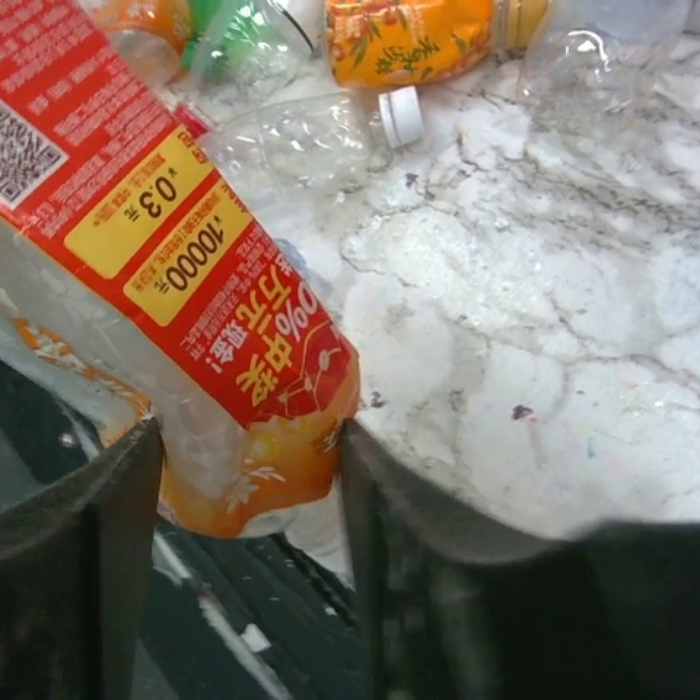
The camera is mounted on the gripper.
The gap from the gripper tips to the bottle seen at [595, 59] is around 12 inches.
